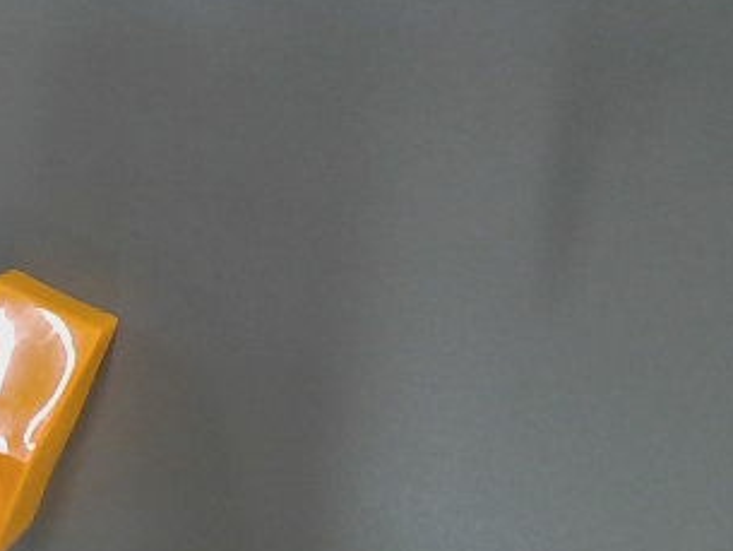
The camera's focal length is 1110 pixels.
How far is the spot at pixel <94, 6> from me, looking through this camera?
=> 270mm
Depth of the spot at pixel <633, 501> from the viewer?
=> 285mm
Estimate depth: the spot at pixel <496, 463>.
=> 284mm
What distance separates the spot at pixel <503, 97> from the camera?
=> 273mm
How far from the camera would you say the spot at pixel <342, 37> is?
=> 271mm
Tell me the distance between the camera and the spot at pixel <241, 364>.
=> 281mm
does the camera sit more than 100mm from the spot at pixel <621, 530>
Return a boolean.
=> true
